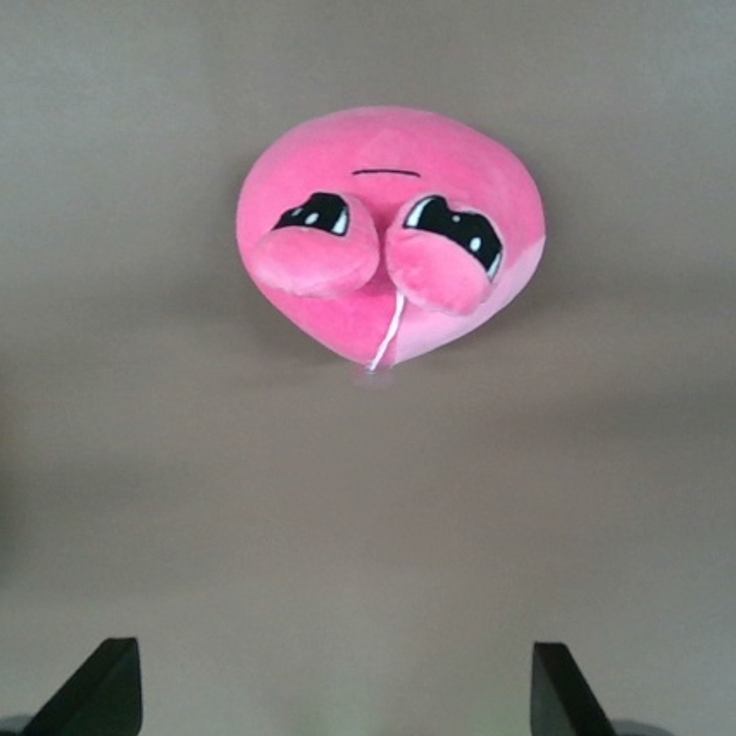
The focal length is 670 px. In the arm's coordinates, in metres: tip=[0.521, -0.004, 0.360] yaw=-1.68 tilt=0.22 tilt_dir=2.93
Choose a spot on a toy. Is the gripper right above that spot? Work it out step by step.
Toy: pixel (392, 233)
Spot straight below the gripper: (377, 337)
Error right in the image ≈ 0.013 m
Error up in the image ≈ 0.088 m
Image right, in the arm's axes = (cos(yaw), sin(yaw)) = (cos(-1.68), sin(-1.68)) = (-0.109, -0.994)
Image up, in the arm's axes = (-sin(yaw), cos(yaw)) = (0.994, -0.109)
Move = error right × image right + error up × image up = 0.013 × (-0.109, -0.994) + 0.088 × (0.994, -0.109) = (0.086, -0.023) m
Target = tip + move = (0.521, -0.004) + (0.086, -0.023) = (0.607, -0.027) m
Length of the move = √(0.086² + (-0.023)²) = 0.089 m
Lined up (within 0.02 m)? 0.089 ≥ 0.02, so no
